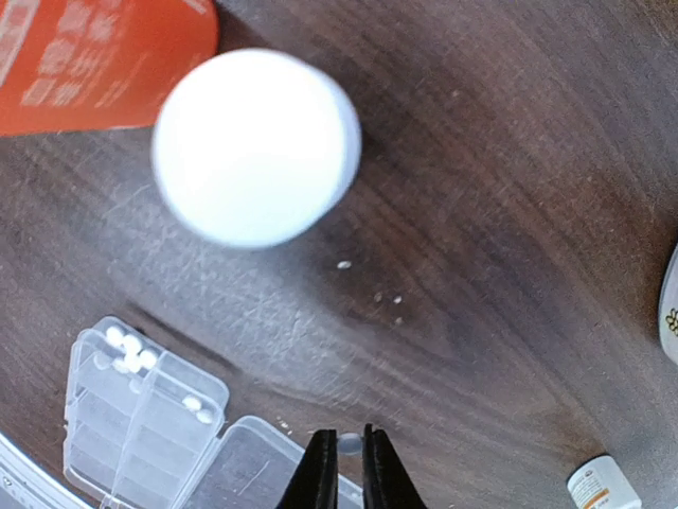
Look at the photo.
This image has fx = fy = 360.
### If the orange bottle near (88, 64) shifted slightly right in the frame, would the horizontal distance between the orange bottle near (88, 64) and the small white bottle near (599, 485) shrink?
yes

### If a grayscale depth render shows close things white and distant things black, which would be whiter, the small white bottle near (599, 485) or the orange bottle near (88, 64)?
the orange bottle

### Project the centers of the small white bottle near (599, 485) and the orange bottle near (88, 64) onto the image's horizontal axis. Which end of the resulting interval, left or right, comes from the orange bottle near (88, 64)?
left

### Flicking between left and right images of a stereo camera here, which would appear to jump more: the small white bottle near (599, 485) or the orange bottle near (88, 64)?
the orange bottle

